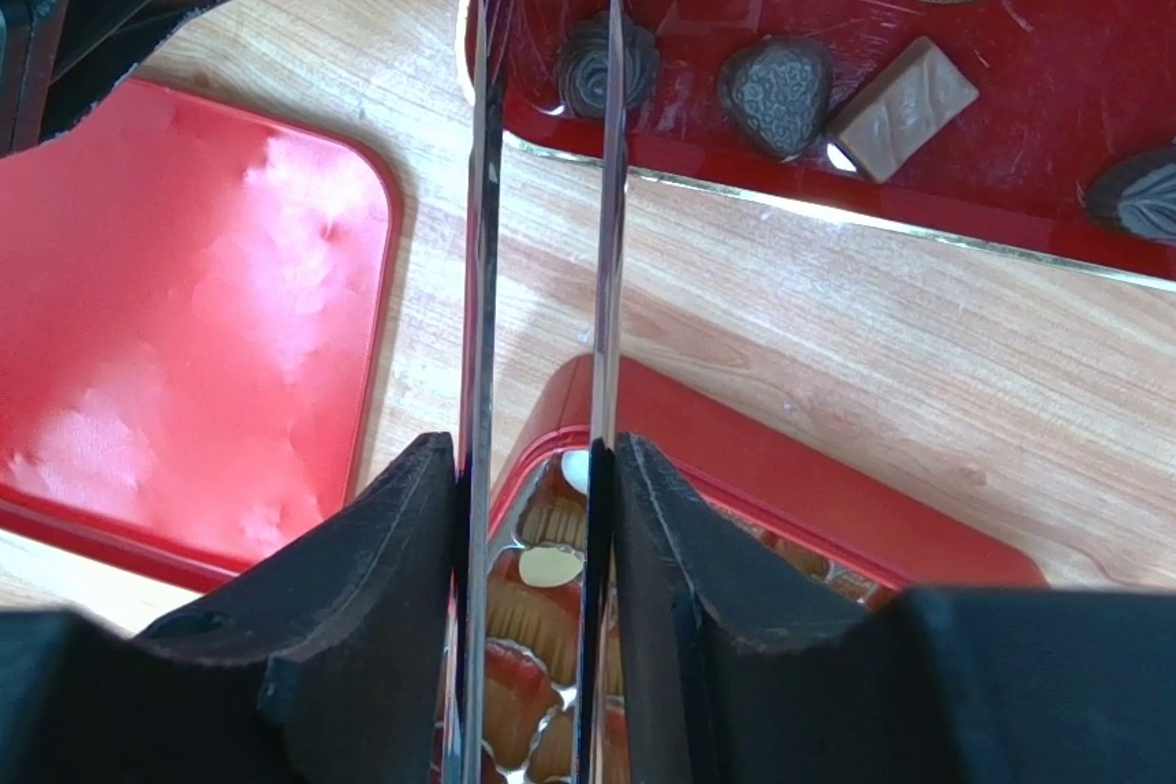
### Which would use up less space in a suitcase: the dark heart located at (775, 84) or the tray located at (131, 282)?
the dark heart

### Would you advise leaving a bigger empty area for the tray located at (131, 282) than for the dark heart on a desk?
yes

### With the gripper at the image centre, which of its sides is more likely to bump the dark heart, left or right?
right

